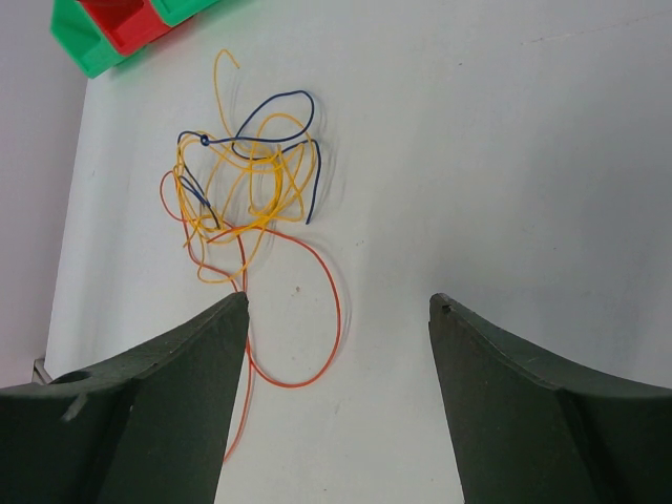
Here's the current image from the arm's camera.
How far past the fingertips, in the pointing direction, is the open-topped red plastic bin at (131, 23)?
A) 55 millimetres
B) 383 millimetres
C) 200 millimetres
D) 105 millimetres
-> B) 383 millimetres
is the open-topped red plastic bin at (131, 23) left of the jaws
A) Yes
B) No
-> A) Yes
